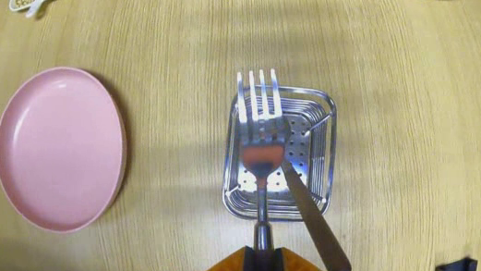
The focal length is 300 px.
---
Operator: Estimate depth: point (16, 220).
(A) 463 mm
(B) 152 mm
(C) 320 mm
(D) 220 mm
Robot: (C) 320 mm
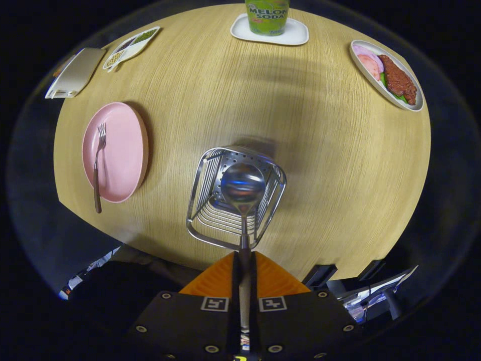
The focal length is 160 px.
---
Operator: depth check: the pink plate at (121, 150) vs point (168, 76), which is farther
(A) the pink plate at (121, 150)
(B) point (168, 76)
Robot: (A) the pink plate at (121, 150)
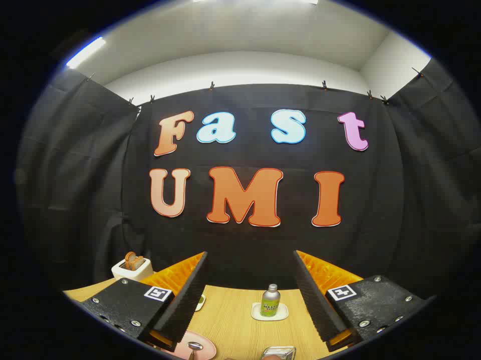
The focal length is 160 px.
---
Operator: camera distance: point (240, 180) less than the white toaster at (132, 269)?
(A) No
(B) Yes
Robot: (A) No
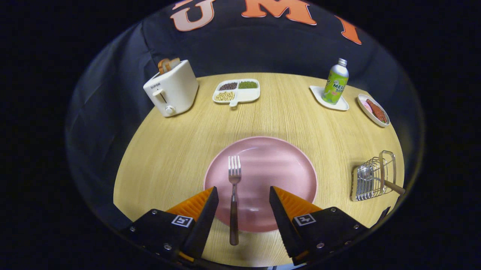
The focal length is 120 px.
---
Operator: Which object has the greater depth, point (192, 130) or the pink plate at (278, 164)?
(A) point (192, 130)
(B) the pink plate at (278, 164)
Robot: (A) point (192, 130)
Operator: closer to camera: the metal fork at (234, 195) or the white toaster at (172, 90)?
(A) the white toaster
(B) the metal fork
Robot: (B) the metal fork
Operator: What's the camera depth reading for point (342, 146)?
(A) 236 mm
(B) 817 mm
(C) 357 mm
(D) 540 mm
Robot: (A) 236 mm
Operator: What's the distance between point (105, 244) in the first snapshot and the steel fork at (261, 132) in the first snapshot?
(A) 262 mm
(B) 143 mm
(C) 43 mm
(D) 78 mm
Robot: (A) 262 mm
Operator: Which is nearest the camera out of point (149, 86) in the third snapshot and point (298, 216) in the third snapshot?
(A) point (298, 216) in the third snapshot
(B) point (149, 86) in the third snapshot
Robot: (A) point (298, 216) in the third snapshot
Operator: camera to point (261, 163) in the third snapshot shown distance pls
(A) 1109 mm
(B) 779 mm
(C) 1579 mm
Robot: (B) 779 mm
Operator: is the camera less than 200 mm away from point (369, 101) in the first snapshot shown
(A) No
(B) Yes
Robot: (A) No
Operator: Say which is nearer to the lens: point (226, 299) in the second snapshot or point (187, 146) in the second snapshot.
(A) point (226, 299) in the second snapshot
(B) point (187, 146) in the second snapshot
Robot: (A) point (226, 299) in the second snapshot
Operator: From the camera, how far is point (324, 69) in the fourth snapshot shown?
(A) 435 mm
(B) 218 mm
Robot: (A) 435 mm
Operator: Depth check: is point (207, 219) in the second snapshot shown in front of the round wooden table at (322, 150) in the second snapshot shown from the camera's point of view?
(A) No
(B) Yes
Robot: (A) No
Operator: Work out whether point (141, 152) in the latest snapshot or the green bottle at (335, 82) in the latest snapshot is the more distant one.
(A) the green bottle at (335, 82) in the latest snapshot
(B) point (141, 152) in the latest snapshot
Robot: (B) point (141, 152) in the latest snapshot
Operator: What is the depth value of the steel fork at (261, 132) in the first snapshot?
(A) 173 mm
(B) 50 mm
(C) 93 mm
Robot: (A) 173 mm
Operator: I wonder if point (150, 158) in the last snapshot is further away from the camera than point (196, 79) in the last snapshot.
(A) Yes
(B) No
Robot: (B) No
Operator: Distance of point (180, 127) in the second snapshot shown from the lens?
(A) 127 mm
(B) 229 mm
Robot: (B) 229 mm
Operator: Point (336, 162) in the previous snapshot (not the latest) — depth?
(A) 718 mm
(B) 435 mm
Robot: (A) 718 mm
